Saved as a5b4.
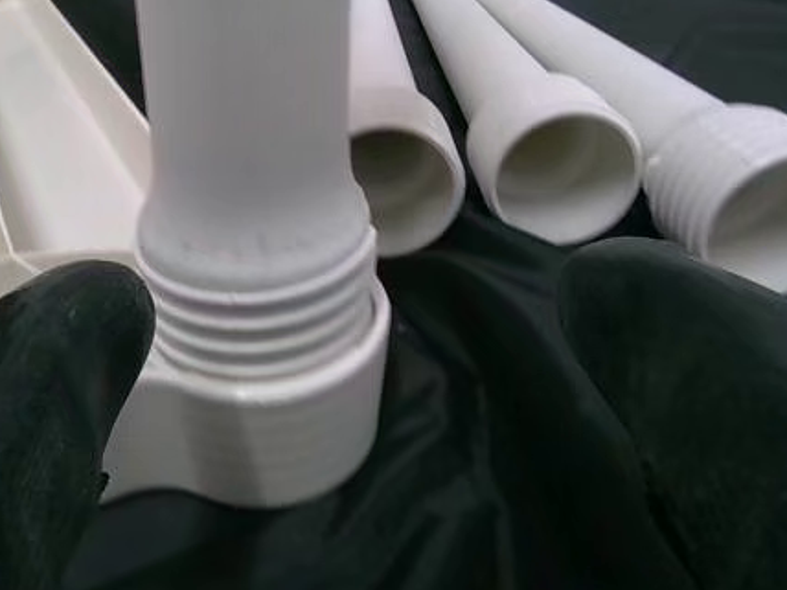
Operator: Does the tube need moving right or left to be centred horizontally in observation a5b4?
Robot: Left.
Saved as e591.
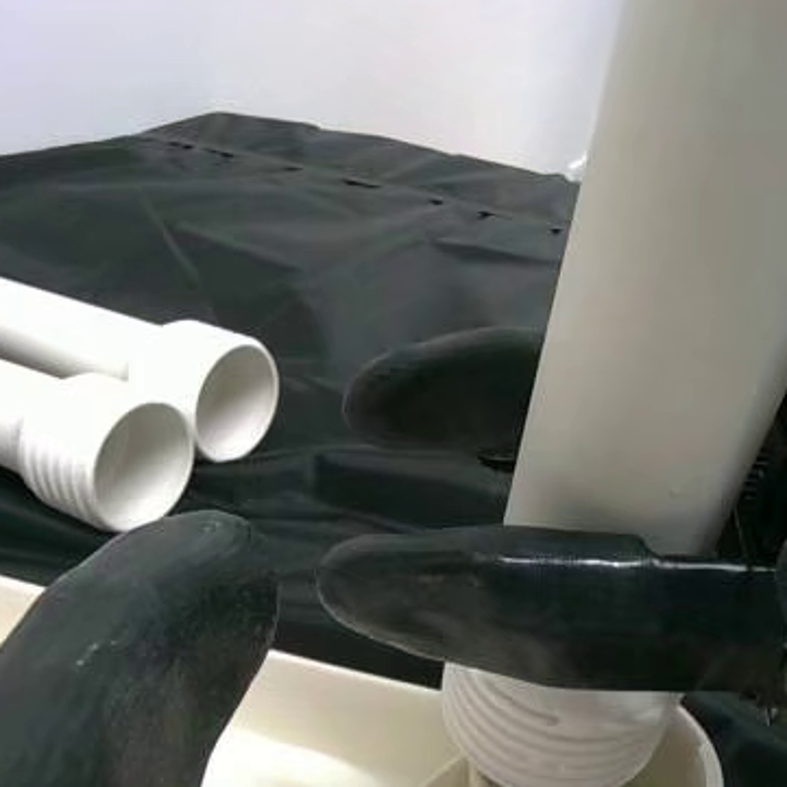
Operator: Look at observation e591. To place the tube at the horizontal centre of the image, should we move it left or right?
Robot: Right.
